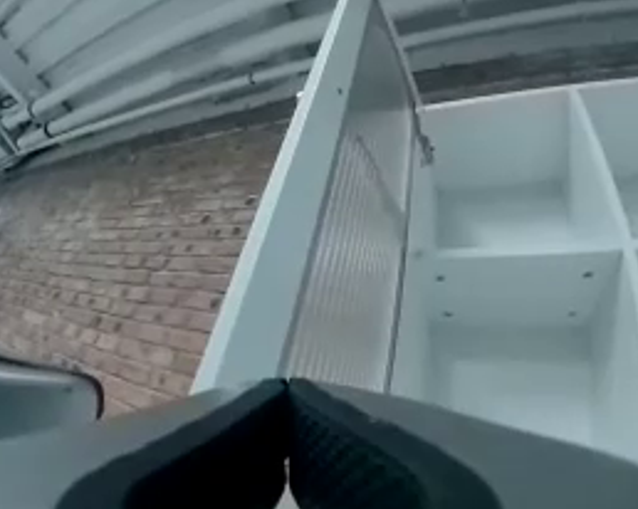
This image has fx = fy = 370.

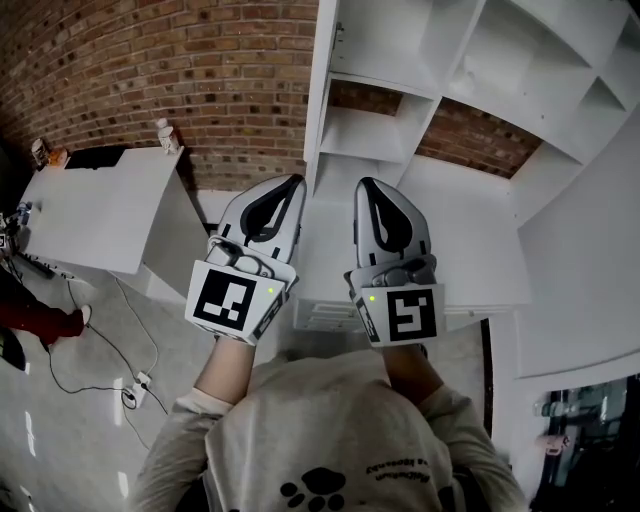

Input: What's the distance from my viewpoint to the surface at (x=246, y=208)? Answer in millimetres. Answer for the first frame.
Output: approximately 1139 millimeters
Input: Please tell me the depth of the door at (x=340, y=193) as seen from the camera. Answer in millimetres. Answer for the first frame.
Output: approximately 286 millimeters
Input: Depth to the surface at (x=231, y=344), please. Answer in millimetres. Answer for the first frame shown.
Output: approximately 172 millimeters
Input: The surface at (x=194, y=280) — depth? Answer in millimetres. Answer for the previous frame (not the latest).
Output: approximately 1053 millimeters
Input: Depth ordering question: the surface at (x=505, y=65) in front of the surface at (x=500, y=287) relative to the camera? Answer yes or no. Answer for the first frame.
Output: no
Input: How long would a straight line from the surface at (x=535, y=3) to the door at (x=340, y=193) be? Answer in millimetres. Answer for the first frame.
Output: approximately 1142 millimeters
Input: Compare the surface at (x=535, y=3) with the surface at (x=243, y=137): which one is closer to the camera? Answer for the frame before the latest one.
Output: the surface at (x=535, y=3)
